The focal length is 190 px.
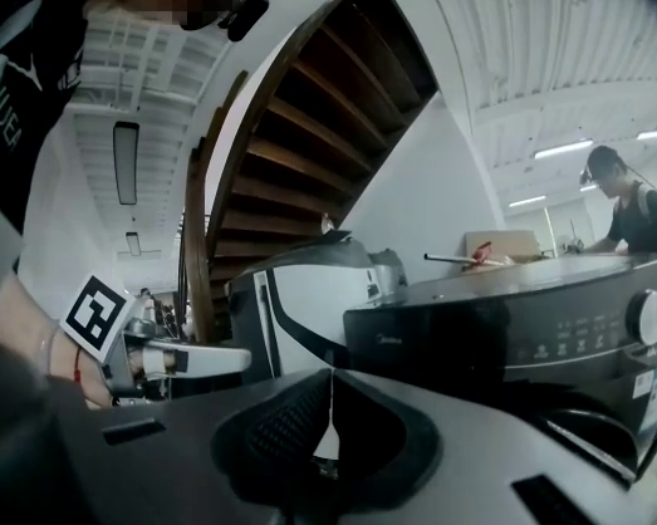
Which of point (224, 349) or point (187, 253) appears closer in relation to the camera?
point (224, 349)

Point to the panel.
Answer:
(521, 329)

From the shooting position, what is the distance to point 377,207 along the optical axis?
1835 mm

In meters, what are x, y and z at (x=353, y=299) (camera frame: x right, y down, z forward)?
(0.086, 0.127, 0.636)

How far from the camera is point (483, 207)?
130.7 cm

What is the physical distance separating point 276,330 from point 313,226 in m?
1.437

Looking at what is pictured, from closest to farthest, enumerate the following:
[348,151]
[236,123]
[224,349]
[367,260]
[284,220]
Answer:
[224,349] → [367,260] → [236,123] → [348,151] → [284,220]

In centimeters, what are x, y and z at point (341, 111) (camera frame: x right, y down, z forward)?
(8.4, -110.7, 118.9)

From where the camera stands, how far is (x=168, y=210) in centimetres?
247.9

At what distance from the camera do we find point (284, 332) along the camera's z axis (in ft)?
2.100

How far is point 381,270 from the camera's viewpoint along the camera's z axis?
121.2cm

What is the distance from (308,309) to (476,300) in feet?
1.655

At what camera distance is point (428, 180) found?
1.541 meters

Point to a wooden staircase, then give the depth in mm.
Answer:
(307,118), 1127 mm

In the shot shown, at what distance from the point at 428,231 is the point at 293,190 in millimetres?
1240

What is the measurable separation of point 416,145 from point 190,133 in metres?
2.163

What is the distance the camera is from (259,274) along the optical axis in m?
0.717

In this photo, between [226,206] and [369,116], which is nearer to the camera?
[226,206]

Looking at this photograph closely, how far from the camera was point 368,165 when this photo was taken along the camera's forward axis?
174.6 centimetres
